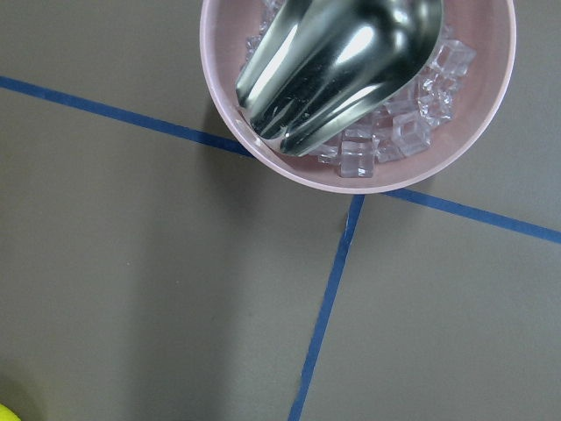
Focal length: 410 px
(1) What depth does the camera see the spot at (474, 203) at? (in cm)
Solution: 35.6cm.
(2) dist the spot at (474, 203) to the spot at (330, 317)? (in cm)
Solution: 16.1cm.
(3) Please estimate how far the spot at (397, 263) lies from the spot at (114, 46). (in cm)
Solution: 31.2cm.
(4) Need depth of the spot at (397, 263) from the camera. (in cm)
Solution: 35.8cm.
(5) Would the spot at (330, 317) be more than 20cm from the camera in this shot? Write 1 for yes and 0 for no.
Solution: 1
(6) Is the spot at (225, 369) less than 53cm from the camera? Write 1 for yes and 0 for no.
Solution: 1
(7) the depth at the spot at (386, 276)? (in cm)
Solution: 35.8cm.
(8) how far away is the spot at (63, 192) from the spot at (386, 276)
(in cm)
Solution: 29.5cm.
